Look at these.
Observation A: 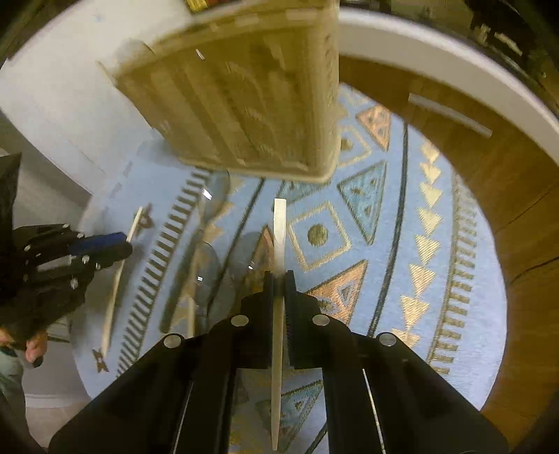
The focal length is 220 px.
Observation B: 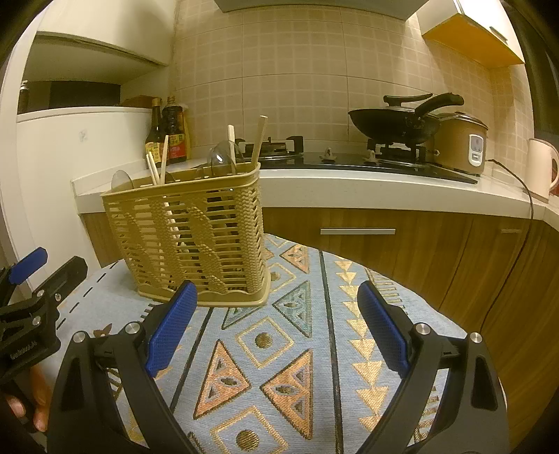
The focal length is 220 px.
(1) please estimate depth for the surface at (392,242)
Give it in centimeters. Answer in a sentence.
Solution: Measured from the camera, the surface at (392,242) is 36.9 cm away.
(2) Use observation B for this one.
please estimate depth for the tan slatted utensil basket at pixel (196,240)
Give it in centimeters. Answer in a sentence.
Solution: Relative to the camera, the tan slatted utensil basket at pixel (196,240) sits at a depth of 19.2 cm.
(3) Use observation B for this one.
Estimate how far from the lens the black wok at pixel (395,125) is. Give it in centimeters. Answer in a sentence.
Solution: The photo places the black wok at pixel (395,125) at a depth of 47.1 cm.
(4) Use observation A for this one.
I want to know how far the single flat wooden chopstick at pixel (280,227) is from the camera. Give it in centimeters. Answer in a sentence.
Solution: The distance from the camera to the single flat wooden chopstick at pixel (280,227) is 12.9 cm.
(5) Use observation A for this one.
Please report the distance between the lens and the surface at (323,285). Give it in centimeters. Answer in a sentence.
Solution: The z-distance from the camera to the surface at (323,285) is 16.3 cm.
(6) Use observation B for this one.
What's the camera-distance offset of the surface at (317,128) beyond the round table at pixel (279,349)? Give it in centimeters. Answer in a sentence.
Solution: The depth of the surface at (317,128) exceeds that of the round table at pixel (279,349) by 63.1 cm.
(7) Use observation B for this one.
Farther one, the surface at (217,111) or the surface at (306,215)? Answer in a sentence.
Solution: Of the surface at (217,111) and the surface at (306,215), the camera is farther from the surface at (217,111).
